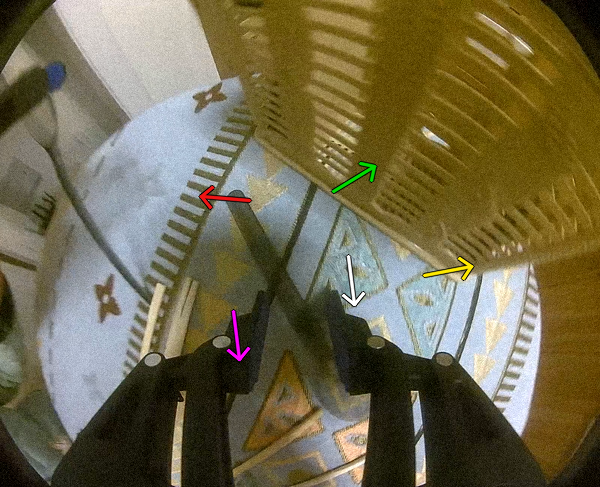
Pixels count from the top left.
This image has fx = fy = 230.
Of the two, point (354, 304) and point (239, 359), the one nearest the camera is point (239, 359).
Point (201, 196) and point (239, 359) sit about 12 cm from each other.
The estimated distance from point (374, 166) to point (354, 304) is 8 cm.
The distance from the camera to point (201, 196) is 16 cm.
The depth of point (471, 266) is 11 cm.
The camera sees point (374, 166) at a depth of 10 cm.
